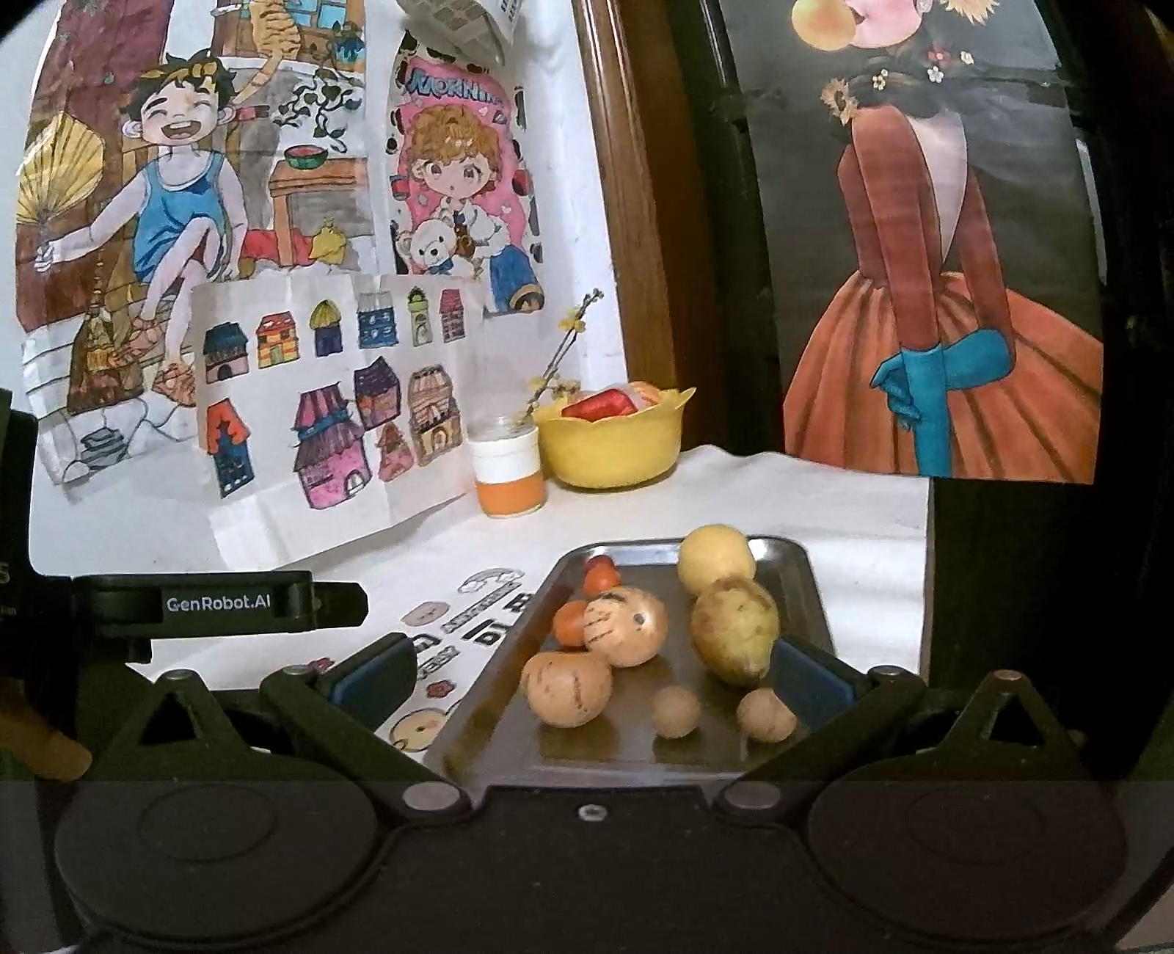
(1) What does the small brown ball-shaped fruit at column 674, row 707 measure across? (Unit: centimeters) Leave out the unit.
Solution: 2.4
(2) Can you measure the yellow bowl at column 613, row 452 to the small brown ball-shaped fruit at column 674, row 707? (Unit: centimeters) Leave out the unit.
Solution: 40.5
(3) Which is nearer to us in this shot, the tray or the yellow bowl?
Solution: tray
